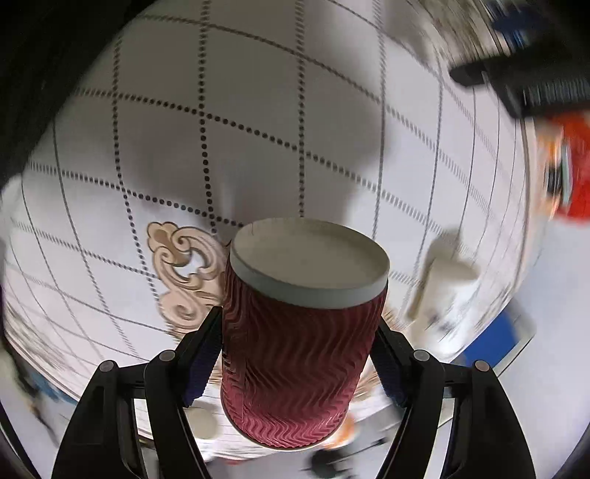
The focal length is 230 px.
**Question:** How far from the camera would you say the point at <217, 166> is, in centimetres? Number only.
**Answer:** 11.3

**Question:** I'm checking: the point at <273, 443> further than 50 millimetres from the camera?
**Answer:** Yes.

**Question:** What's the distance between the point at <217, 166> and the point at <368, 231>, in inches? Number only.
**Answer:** 4.3

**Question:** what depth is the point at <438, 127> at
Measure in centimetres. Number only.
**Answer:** 12.7

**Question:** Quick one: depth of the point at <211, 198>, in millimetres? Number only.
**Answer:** 121

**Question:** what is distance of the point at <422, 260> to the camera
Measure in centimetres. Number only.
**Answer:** 18.4

